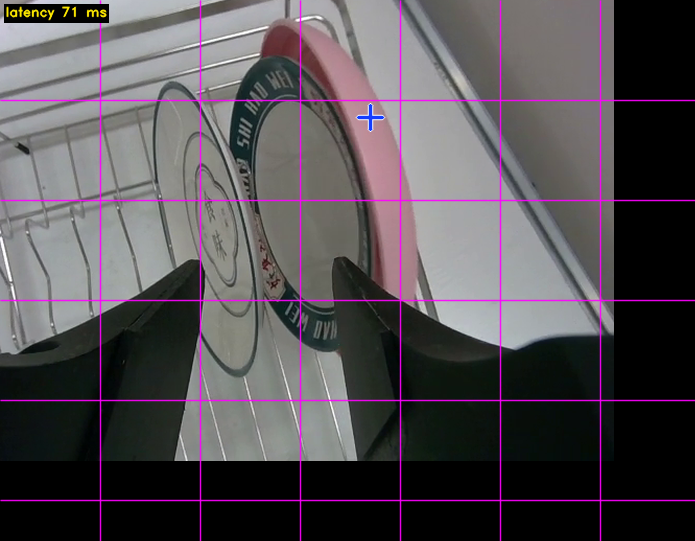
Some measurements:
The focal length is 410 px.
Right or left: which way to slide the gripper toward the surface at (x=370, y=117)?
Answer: right
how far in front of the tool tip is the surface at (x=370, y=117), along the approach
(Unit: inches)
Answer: 2.0
